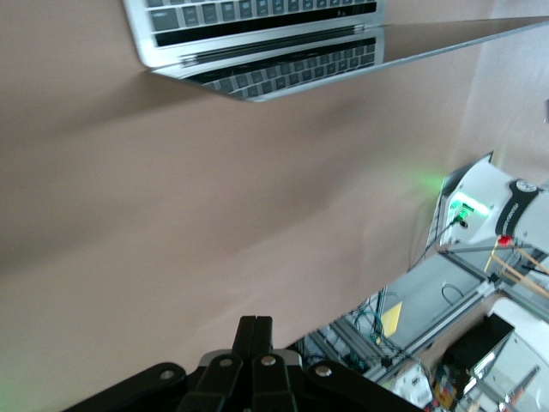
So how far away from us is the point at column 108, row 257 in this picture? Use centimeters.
About 37.5 centimeters.
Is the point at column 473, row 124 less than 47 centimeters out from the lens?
No.
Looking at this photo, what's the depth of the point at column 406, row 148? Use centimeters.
About 59.2 centimeters.
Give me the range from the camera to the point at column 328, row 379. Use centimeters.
About 10.4 centimeters.
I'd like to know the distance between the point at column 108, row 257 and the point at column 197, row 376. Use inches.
About 12.0 inches.
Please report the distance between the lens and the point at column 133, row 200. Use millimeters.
About 360 millimeters.
